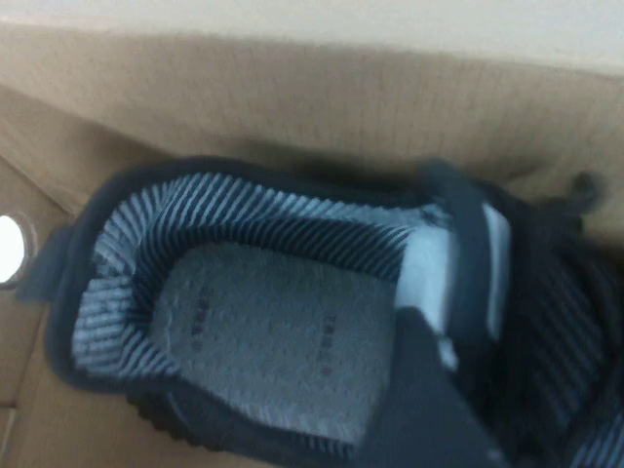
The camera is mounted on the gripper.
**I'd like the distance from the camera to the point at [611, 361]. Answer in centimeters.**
11.1

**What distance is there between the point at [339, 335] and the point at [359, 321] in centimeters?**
0.6

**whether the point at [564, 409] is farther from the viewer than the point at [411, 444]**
Yes.

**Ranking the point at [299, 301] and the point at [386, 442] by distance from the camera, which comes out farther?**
point at [299, 301]

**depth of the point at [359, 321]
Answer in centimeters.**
14.8

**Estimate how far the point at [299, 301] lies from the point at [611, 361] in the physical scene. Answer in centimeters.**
7.1

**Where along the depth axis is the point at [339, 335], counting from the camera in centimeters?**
14.8

